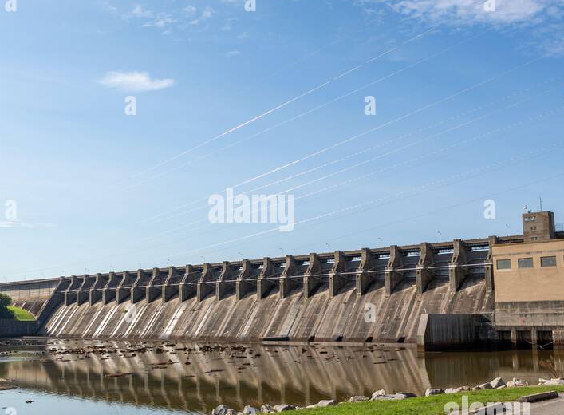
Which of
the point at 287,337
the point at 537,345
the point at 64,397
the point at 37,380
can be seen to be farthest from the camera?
the point at 287,337

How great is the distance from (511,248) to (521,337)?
8.52 m

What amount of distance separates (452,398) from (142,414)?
1574 cm

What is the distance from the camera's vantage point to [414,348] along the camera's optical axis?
59.0 m

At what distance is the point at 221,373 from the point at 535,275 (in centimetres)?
3081

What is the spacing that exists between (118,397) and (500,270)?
3924 centimetres

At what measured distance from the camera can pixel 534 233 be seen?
2406 inches

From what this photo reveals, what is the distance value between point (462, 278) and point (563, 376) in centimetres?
2907

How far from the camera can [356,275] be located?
74.1 metres

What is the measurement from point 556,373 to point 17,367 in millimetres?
46627

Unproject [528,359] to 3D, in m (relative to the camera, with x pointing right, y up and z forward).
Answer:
(19.49, -12.13, 48.09)

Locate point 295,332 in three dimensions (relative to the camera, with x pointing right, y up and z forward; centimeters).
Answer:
(161, -1556, 7393)

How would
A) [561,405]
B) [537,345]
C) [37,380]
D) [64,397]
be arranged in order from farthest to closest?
[537,345] > [37,380] > [64,397] > [561,405]

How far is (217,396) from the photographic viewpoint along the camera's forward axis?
34186 mm

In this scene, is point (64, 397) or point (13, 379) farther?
point (13, 379)

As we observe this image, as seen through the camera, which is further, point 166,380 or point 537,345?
point 537,345

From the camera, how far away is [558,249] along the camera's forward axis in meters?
55.4

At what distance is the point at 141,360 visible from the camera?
196 ft

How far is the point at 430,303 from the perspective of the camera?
6524 centimetres

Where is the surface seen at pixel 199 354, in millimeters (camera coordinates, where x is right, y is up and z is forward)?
(-8900, -15743, 62891)

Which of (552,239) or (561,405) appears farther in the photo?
(552,239)

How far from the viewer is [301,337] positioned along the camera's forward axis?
72.7 metres

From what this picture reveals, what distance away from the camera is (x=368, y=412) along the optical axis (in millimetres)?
17678
